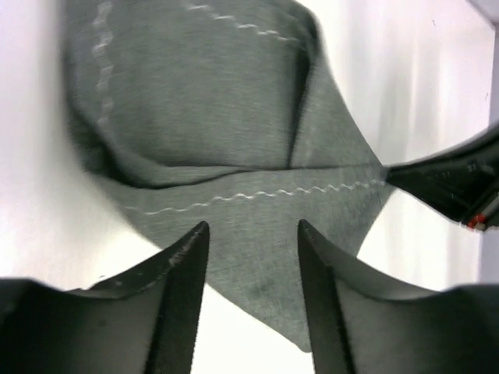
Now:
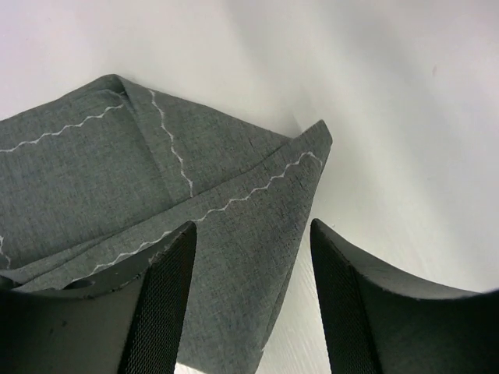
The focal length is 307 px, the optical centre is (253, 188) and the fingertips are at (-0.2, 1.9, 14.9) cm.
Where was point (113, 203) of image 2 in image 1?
[242, 135]
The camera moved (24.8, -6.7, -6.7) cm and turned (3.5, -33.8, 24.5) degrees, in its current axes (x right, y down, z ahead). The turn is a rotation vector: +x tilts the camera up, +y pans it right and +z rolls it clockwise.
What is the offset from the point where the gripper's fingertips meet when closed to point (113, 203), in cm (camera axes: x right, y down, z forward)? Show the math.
Same point in image 1: (242, 135)
Lens distortion: small
Corrected for the turn = (242, 135) rotated by (-3.5, 33.8, -24.5) degrees = (413, 116)
Shift in x = 413 - 113 = 300 px
Pixels from centre = 413 - 253 = 160 px
Depth = (focal length * move right - pixels from centre * move ahead) / shift = (307 * 24.8 - 160 * (-6.7)) / 300 = (7613.6 - (-1072)) / 300 = 8685.6 / 300 = 29.0 cm
Right of the camera = (x - centre x) * depth / focal length = (113 - 253) * 29.0 / 307 = -13.2 cm
Down from the camera = (y - centre y) * depth / focal length = (203 - 188) * 29.0 / 307 = 1.4 cm
From the fingertips = (right, down, depth) - fingertips = (-13.2, 1.4, 29.0) - (-0.2, 1.9, 14.9) = (-13.0, -0.5, 14.1) cm
Between the fingers? no
